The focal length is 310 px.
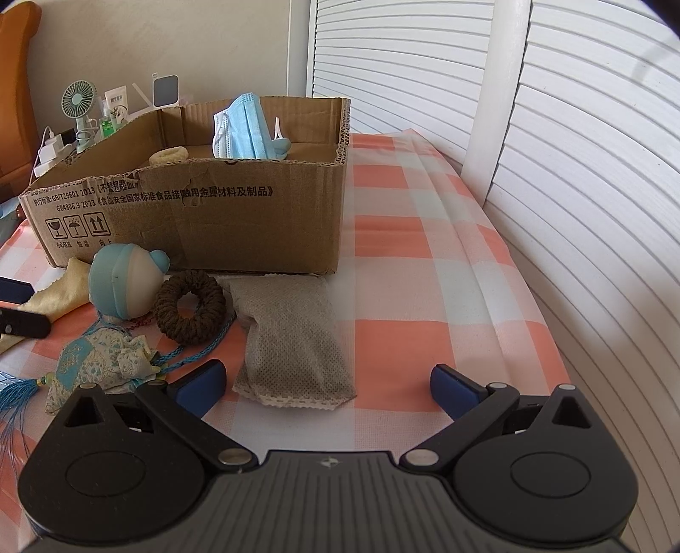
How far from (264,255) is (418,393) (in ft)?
0.383

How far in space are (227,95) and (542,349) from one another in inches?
40.67

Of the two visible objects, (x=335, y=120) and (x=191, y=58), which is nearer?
(x=335, y=120)

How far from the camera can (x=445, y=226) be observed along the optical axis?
249mm

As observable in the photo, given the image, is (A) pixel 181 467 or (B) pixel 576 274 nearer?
(A) pixel 181 467

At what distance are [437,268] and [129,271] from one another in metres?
0.195

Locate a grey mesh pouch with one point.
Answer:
(293, 340)

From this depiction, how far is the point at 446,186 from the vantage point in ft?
1.011

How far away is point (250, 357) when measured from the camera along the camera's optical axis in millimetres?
143

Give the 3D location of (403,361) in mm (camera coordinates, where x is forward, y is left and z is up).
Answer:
(157, -39, -36)

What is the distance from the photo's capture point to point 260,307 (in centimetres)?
16.1

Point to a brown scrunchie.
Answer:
(190,307)

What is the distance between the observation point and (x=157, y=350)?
5.94 inches

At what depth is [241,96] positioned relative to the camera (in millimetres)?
248

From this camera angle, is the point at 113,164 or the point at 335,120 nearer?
the point at 113,164

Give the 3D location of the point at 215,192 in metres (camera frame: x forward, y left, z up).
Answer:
(0.158, 0.061, 0.054)

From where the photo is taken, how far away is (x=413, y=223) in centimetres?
25.0

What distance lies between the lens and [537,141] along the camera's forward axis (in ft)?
0.787

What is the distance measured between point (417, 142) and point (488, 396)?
1.379 ft
